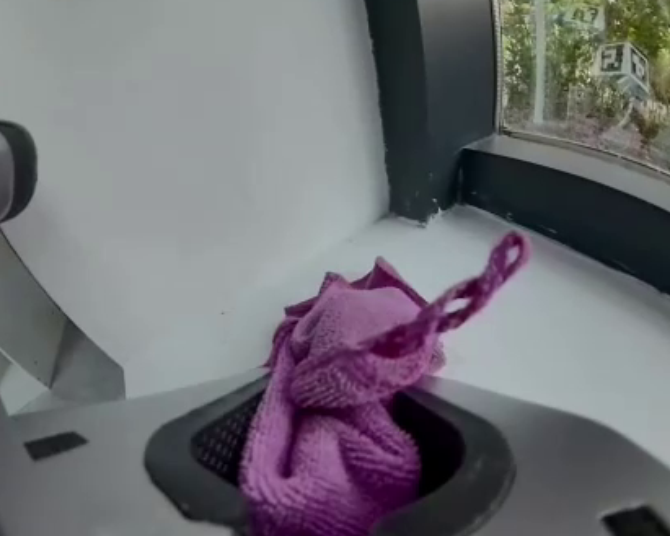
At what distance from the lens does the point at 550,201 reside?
13.5 centimetres

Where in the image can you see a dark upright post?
[424,17]

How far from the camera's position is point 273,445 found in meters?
0.069

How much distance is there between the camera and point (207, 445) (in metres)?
0.061

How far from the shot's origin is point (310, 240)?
18.3 cm

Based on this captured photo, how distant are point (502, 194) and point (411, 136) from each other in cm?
8.6

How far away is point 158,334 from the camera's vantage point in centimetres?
14.6

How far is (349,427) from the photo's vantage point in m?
0.076

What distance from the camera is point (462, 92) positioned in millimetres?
141

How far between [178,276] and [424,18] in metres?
0.214

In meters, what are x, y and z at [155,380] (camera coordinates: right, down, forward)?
(-0.114, 0.075, 0.133)

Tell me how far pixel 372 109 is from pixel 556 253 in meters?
0.167

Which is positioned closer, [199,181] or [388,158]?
[199,181]

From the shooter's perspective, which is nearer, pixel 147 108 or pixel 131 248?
pixel 147 108

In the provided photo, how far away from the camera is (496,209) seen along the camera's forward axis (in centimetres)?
17.5

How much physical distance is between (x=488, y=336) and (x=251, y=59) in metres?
0.193

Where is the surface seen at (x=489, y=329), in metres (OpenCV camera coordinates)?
(0.082, 0.034, 0.118)
